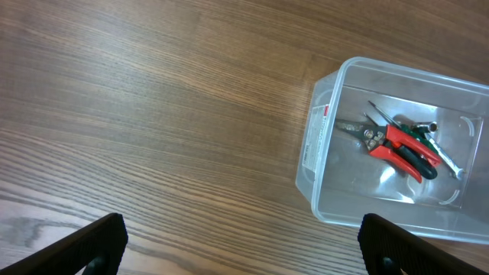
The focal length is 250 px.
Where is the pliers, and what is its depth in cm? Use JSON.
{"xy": [391, 144], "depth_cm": 35.7}
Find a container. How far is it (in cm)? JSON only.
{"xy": [352, 184], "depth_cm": 37.9}
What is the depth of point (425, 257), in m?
0.063
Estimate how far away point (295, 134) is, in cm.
36.2
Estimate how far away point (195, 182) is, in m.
0.351
